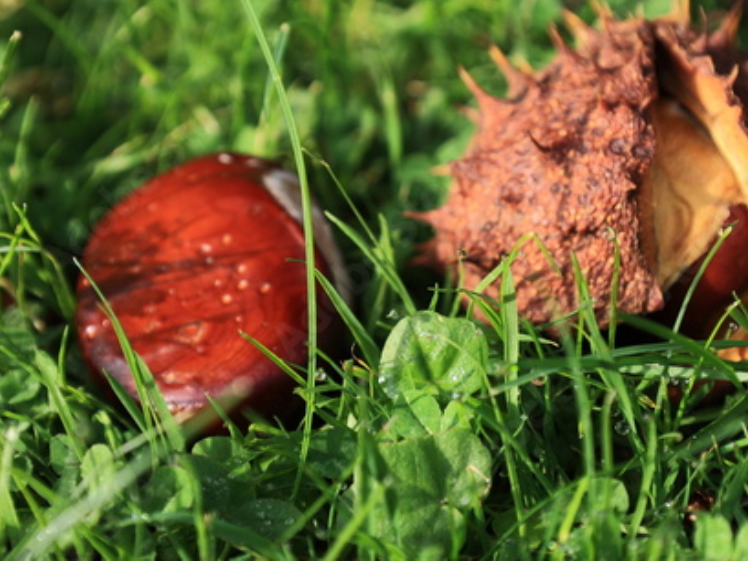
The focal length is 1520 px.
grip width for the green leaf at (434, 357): 13mm.
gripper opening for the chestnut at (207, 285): 34mm.
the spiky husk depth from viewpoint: 182mm.
